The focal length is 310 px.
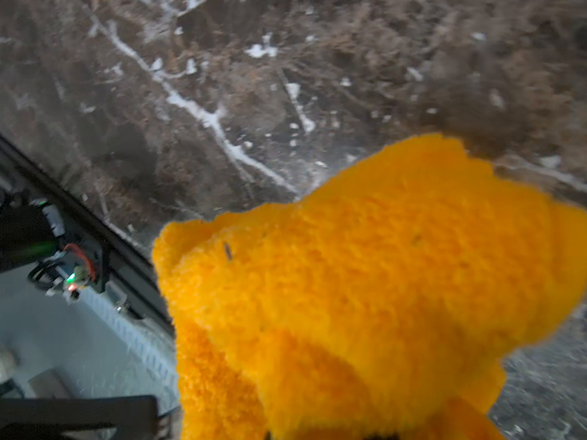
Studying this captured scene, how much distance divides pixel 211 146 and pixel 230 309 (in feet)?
0.642

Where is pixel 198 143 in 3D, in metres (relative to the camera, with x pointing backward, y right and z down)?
(-0.257, -0.074, -0.057)

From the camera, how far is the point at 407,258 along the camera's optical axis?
0.063m

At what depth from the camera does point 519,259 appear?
0.059m

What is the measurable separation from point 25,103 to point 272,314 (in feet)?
1.573

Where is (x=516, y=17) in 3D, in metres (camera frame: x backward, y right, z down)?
(-0.123, 0.099, -0.084)

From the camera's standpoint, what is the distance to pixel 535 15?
11.9cm

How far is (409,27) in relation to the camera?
0.487 ft

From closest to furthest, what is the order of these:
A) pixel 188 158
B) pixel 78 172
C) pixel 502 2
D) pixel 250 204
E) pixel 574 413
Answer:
pixel 502 2 < pixel 574 413 < pixel 250 204 < pixel 188 158 < pixel 78 172

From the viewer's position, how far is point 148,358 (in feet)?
1.284

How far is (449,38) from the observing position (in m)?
0.140

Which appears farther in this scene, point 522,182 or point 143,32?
point 143,32

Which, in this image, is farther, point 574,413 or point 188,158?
point 188,158

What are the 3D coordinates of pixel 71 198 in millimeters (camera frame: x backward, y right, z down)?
(-404, -259, -25)

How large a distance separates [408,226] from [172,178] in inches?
10.23

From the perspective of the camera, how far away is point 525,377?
0.161m

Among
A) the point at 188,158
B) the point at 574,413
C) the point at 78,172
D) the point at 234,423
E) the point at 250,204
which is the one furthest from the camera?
the point at 78,172

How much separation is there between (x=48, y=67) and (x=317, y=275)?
42.1 centimetres

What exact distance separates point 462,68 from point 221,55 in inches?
6.24

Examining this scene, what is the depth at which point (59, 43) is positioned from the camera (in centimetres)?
33.0

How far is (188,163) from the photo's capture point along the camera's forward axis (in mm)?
270

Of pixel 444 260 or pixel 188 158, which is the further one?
pixel 188 158

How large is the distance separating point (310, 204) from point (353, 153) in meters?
0.119
